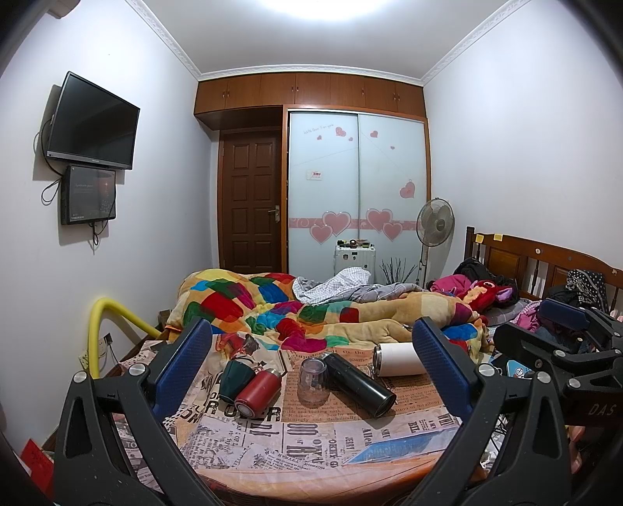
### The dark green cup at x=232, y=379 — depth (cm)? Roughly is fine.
43 centimeters.

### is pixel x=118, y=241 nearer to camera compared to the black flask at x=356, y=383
Nope.

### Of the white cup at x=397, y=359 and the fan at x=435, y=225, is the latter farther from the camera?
Yep.

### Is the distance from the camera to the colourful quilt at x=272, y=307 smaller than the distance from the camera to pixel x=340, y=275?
Yep.

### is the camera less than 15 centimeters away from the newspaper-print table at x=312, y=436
Nope.

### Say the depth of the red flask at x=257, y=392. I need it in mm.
414 millimeters.

